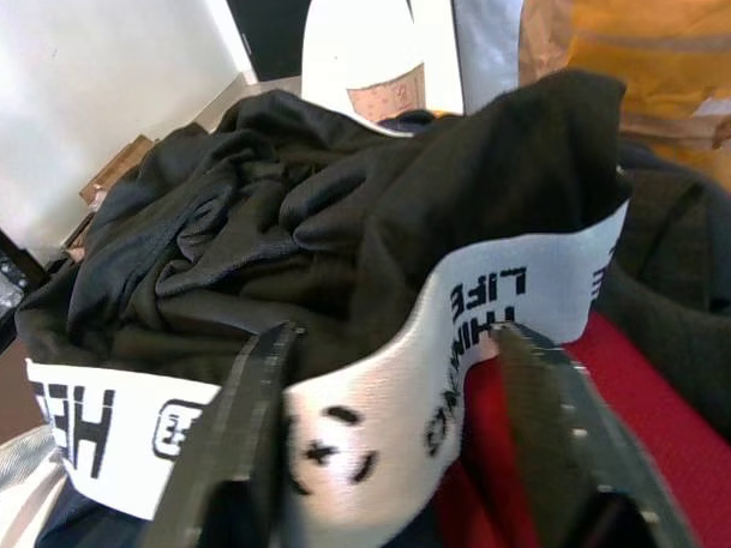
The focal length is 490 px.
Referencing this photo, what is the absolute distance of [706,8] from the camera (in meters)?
0.21

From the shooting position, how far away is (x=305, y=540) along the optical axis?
0.260 ft

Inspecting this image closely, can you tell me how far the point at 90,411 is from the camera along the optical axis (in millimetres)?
119

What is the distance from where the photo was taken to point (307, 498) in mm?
83

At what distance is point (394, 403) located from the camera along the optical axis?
0.276 feet

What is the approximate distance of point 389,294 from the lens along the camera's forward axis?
10.4 cm

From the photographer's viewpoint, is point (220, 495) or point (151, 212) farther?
point (151, 212)

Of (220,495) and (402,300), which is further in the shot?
(402,300)

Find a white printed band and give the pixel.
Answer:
(485, 308)

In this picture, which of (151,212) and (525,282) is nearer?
(525,282)

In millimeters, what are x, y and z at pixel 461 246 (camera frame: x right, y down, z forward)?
(21, -6, 108)

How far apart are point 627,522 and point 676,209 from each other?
0.387 feet

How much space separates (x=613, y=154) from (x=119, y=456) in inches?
5.14

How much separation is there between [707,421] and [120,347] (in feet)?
0.50

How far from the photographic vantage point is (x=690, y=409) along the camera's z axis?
4.35 inches

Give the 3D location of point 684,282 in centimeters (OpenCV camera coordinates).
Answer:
(9.3, 0.2, 14.2)

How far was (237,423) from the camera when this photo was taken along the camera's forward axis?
73 mm

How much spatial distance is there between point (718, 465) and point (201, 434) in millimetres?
98
